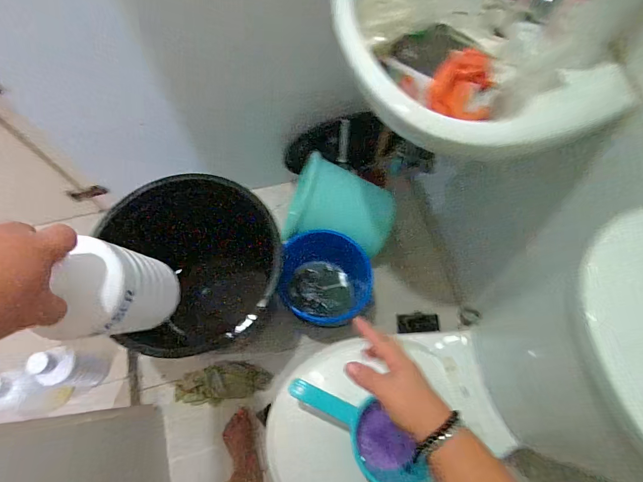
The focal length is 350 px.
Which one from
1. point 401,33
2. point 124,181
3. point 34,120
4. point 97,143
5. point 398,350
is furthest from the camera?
point 124,181

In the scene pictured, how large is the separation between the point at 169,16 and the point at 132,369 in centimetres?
96.7

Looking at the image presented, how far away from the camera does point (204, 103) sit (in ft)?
3.491

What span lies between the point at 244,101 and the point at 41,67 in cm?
50.0

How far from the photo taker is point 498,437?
707 mm

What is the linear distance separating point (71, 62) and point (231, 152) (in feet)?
1.527

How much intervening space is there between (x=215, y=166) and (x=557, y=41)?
97.5 cm

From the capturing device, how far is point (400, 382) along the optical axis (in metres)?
0.341

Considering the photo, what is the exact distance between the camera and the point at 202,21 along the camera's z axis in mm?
934

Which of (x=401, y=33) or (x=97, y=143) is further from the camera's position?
(x=97, y=143)

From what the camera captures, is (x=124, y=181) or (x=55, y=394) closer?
(x=55, y=394)

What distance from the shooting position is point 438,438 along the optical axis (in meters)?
0.308

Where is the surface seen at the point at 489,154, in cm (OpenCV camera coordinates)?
(41.2, -21.2, 84.7)

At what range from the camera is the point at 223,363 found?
1048 millimetres

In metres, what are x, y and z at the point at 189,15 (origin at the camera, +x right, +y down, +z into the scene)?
(-0.349, -0.596, 0.915)

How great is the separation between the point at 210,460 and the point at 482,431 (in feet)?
2.371

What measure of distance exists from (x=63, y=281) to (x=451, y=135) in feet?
1.600

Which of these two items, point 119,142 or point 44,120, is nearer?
point 44,120

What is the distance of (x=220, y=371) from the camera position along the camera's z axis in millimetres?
1044

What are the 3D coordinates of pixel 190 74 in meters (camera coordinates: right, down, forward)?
(-0.381, -0.484, 1.008)

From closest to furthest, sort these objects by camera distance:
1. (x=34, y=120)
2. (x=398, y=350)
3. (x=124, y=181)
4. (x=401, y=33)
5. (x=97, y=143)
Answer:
(x=398, y=350), (x=401, y=33), (x=34, y=120), (x=97, y=143), (x=124, y=181)

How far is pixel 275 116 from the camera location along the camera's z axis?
1116 mm

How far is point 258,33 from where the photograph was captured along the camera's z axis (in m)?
0.985
